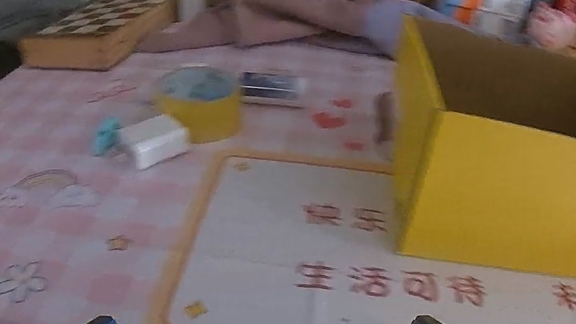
the white charger plug width (real): 57 mm
shallower of the flat card pack and the open yellow cardboard box: the open yellow cardboard box
line length the flat card pack seen at (272,87) to the small light-blue clip seen at (106,135): 180 mm
the small light-blue clip depth: 416 mm
